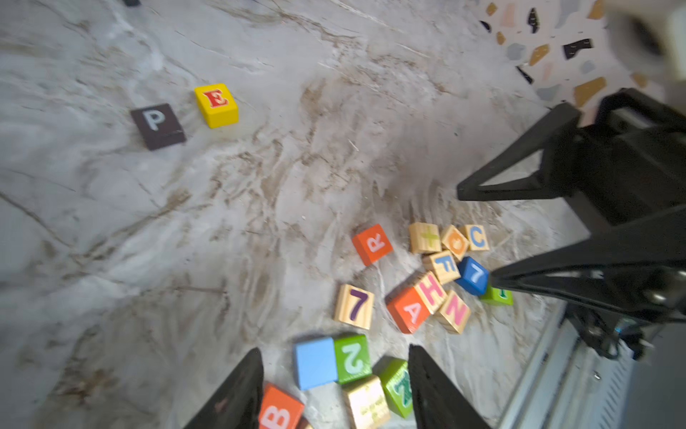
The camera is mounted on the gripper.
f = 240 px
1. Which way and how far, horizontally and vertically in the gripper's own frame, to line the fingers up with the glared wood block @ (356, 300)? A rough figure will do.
1 centimetre to the right, 7 centimetres down.
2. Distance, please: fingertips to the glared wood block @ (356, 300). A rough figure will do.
12 centimetres.
